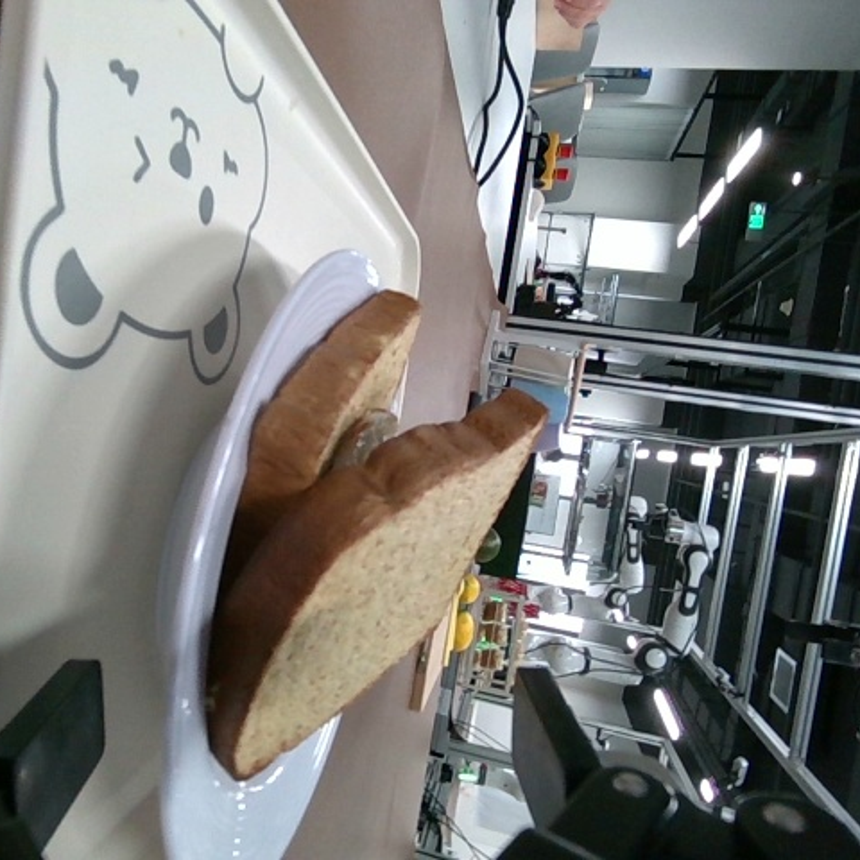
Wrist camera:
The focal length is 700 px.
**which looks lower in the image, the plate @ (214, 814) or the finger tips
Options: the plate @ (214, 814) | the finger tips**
the plate @ (214, 814)

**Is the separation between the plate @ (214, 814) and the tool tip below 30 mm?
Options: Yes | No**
No

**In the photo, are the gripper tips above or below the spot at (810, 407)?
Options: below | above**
below

